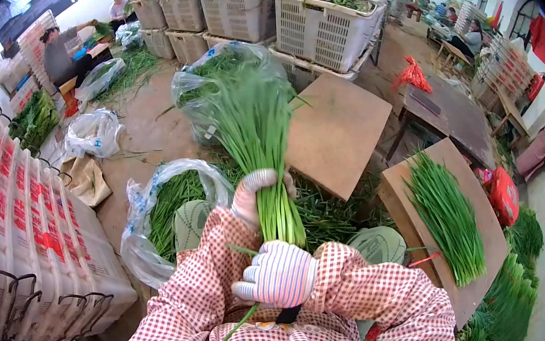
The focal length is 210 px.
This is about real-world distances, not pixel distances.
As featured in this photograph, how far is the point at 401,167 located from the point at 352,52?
563 mm

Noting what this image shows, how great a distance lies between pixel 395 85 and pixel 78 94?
329.3 cm

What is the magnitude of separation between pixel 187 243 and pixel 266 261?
24.1 centimetres

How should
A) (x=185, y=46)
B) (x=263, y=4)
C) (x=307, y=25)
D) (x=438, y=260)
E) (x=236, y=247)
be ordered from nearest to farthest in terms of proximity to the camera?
(x=236, y=247) < (x=438, y=260) < (x=307, y=25) < (x=263, y=4) < (x=185, y=46)

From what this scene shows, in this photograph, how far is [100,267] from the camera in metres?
0.570

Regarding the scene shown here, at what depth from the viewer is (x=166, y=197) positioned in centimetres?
84.5

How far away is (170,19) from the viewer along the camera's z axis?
47.20 inches

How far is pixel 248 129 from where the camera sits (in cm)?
35.4

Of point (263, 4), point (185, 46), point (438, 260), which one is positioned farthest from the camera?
point (185, 46)

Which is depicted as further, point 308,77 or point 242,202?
point 308,77

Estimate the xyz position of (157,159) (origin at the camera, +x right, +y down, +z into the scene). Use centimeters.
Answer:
(-66.3, -7.1, 110.7)

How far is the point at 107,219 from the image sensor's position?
871 mm

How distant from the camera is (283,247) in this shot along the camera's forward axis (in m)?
0.269

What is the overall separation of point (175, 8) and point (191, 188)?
1.359 meters

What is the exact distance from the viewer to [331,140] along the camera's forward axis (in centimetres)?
67.4

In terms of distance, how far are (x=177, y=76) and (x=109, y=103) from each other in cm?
117.6

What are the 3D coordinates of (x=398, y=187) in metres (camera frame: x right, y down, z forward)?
(0.372, 0.044, 0.548)

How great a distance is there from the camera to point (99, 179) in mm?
963

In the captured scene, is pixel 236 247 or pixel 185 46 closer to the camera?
pixel 236 247

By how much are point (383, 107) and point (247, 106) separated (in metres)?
0.739

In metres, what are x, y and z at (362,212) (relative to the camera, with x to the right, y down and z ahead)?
(0.423, 0.190, 0.926)

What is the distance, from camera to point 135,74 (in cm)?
163.7

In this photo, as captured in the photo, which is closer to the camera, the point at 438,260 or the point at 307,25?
the point at 438,260
